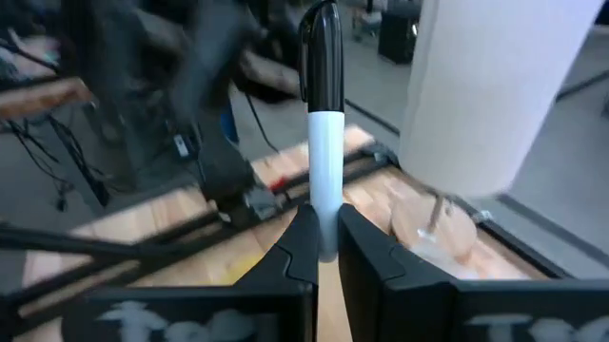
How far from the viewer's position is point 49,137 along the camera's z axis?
1.25 meters

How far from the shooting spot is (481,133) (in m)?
0.34

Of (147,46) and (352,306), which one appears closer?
(352,306)

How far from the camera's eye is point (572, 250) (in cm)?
150.3

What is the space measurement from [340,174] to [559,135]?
2875 millimetres

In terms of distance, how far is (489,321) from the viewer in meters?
0.04

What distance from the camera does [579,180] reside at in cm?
188.9

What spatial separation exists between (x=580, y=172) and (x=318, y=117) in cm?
255.5

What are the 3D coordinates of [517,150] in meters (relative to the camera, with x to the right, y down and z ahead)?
(0.249, -0.021, 0.356)

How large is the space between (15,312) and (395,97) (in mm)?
2848

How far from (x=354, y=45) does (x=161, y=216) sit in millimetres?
4020

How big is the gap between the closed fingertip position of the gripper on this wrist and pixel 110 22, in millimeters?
117

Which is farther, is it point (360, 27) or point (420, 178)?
point (360, 27)

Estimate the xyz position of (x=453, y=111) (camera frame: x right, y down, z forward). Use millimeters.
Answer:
(163, -62, 334)

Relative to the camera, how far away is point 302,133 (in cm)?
247.5

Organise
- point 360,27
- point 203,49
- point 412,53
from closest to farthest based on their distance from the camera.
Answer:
point 203,49 → point 412,53 → point 360,27

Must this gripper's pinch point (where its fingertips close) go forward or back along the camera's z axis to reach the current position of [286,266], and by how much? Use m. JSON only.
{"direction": "back", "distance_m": 0.045}

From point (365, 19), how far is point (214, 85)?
488.5 centimetres

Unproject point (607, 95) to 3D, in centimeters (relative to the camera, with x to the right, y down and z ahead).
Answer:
(263.8, -63.3, 265.7)

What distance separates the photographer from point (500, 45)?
0.28 meters

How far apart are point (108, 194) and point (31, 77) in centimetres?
60.9

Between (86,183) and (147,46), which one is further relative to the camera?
(86,183)

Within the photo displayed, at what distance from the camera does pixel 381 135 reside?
2.38m

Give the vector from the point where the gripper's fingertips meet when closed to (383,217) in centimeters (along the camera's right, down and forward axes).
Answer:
(14.4, 7.4, 48.0)

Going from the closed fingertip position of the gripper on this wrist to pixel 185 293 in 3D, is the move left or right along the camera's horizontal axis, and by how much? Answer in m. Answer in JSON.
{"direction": "left", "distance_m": 0.024}

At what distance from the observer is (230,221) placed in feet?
1.85

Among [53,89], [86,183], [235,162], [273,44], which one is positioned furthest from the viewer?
[86,183]
